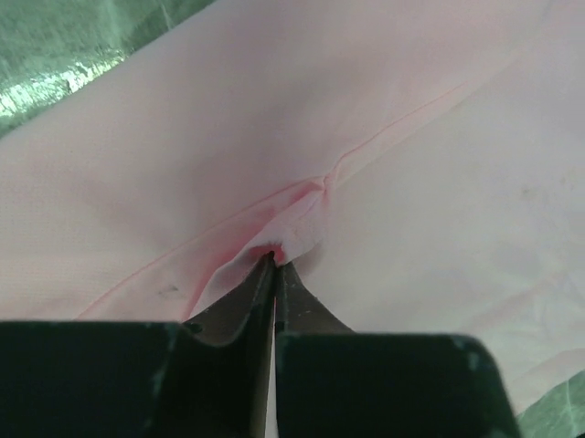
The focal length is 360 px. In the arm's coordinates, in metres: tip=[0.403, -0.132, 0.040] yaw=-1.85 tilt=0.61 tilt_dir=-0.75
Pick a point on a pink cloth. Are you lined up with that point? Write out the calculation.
Pink cloth: pixel (390, 143)
Spot straight below the gripper: (269, 250)
Gap right in the picture ~ 0.062 m
Gap up in the picture ~ 0.044 m
Picture right, in the arm's axes = (cos(yaw), sin(yaw)) = (cos(-1.85), sin(-1.85)) = (-0.276, -0.961)
Picture up, in the arm's axes = (-sin(yaw), cos(yaw)) = (0.961, -0.276)
Move = gap right * picture right + gap up * picture up = 0.062 * (-0.276, -0.961) + 0.044 * (0.961, -0.276) = (0.025, -0.072) m
New position = tip + move = (0.403, -0.132) + (0.025, -0.072) = (0.428, -0.204) m
Length of the move = sqrt(0.025**2 + (-0.072)**2) = 0.076 m
Lined up (within 0.02 m)? 0.076 >= 0.02, so no
